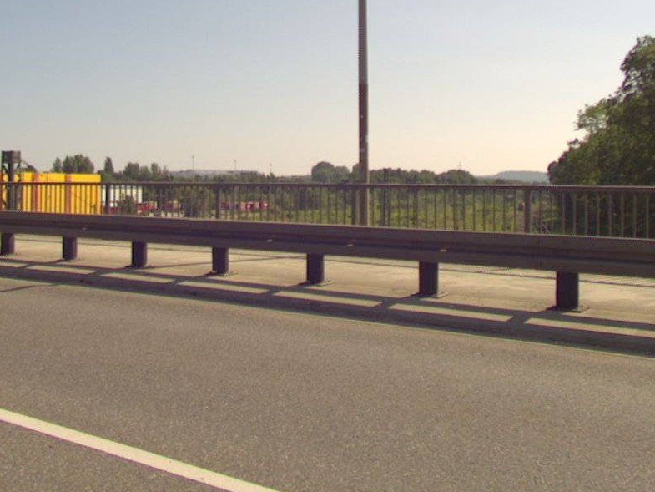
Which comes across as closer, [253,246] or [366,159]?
[253,246]

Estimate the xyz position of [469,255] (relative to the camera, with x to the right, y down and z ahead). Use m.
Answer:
(1.27, 0.07, 7.75)

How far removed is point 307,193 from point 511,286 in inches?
156

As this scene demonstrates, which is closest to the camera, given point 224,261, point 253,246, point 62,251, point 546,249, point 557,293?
point 546,249

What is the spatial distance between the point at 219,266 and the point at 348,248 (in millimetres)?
1888

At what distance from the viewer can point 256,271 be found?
33.3ft

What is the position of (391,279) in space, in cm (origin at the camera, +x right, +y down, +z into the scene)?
(69, 34, 939)

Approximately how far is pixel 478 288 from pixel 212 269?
3.38 m

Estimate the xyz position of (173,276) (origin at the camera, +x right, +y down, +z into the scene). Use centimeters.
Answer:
(-184, 34, 987)

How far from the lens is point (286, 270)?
10252mm

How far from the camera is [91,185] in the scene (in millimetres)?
14513

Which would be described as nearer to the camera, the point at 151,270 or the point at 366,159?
the point at 151,270

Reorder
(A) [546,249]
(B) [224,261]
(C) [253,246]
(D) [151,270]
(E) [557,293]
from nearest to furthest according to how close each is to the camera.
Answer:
(A) [546,249], (E) [557,293], (C) [253,246], (B) [224,261], (D) [151,270]

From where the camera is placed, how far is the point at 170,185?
1355 cm

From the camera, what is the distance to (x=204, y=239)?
30.7 feet

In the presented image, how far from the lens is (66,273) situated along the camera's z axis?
33.5ft

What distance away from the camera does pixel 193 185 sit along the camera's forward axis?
43.8 ft

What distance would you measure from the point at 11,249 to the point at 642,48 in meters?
76.8

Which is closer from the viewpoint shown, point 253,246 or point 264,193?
point 253,246

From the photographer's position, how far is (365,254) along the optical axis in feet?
27.1

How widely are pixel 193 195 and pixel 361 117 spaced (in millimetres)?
3214

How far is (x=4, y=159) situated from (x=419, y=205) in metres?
13.4

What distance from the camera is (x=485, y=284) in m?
9.16
